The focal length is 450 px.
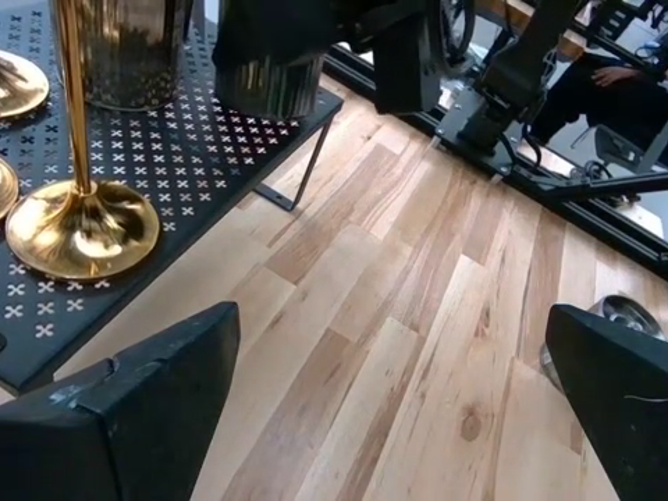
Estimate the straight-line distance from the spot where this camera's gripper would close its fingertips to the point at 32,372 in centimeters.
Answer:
15.9

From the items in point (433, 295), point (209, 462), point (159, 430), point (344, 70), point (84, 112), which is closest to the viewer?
point (159, 430)

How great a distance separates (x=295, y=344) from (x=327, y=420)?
70 mm

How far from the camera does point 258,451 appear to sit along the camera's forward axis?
324mm

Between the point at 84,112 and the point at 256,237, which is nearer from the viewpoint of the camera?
the point at 84,112

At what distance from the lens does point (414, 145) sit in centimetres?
67.2

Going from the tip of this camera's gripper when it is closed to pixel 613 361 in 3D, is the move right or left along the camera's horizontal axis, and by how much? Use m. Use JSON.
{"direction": "right", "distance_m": 0.036}

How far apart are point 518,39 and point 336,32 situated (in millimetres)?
412

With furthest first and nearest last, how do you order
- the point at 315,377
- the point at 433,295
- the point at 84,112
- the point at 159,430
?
the point at 433,295 > the point at 315,377 > the point at 84,112 > the point at 159,430

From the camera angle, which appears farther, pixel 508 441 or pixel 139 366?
pixel 508 441

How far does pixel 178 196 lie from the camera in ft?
0.879

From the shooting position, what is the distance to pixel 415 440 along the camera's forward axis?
0.368m

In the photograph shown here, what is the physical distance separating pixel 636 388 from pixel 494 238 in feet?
1.775

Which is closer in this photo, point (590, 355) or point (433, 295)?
point (590, 355)

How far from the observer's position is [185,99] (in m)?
0.328

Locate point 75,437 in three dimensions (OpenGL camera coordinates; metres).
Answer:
(-0.031, -0.023, -0.056)

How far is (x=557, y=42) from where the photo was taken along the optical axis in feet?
1.727

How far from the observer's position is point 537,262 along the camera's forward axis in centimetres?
59.0

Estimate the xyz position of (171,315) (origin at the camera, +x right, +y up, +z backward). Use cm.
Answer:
(-13.1, -5.2, -37.0)

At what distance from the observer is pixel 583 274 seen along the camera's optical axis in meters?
0.609

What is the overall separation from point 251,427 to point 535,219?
519 mm

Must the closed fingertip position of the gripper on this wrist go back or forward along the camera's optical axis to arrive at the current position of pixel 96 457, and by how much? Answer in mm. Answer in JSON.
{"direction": "back", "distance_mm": 50}

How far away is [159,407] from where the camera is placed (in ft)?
0.240

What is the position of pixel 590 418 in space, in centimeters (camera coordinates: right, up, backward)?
(5.2, -3.4, -8.8)

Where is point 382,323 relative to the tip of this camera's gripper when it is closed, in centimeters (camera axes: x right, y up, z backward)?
(3.1, -5.1, -32.6)

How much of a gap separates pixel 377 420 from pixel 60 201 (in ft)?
0.906

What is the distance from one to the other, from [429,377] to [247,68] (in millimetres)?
300
